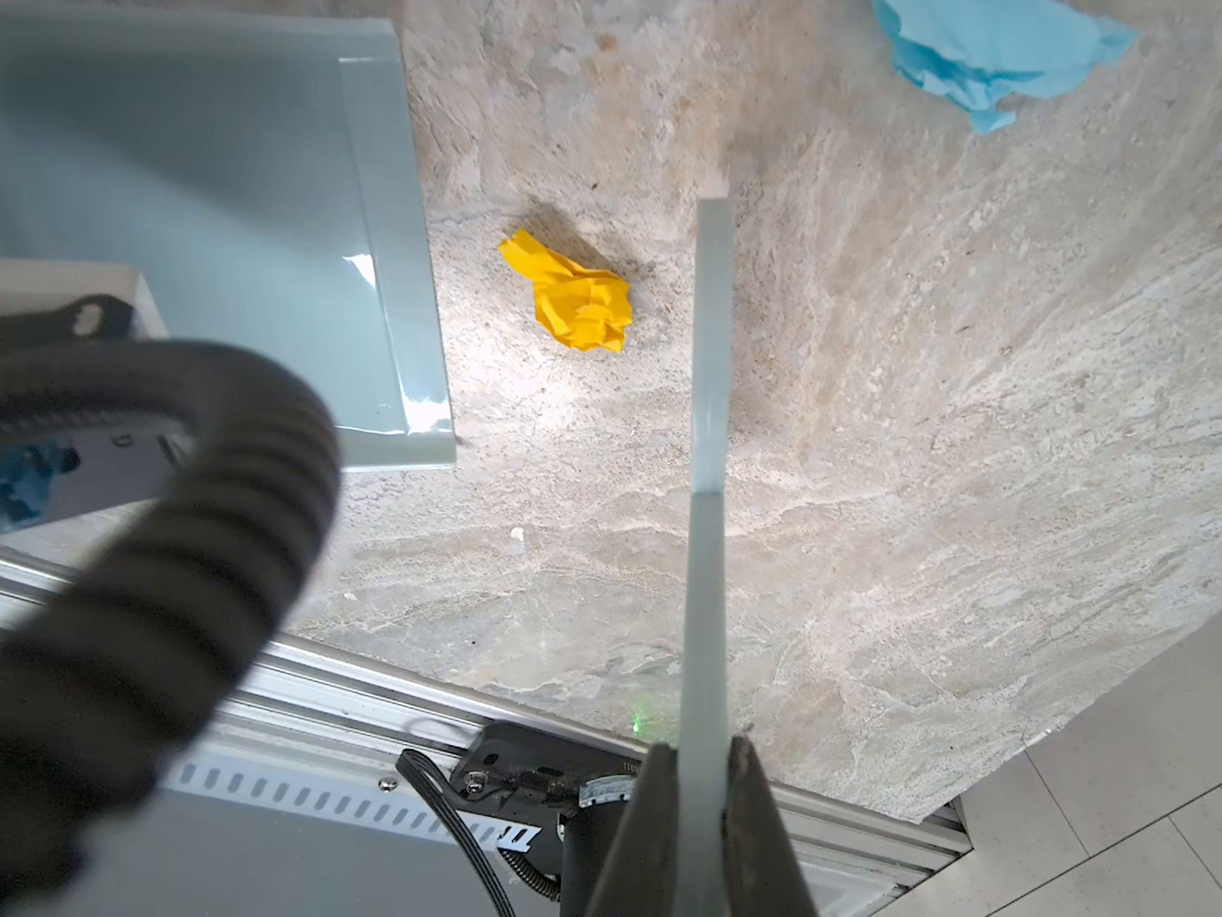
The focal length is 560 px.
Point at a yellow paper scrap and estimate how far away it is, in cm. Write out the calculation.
Pixel: (578, 301)
Opposite edges: (545, 328), (577, 263)
Apparent span = sqrt((577 - 545)^2 + (328 - 263)^2) = 72 px
True span ≈ 2.3 cm
Distance from the camera = focal length * true span / apparent span = 560 * 2.3 / 72 = 17.9 cm
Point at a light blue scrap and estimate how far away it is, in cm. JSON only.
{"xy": [980, 37], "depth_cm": 16.2}
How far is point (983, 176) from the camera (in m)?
0.19
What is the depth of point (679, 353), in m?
0.21
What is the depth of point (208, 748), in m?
0.28
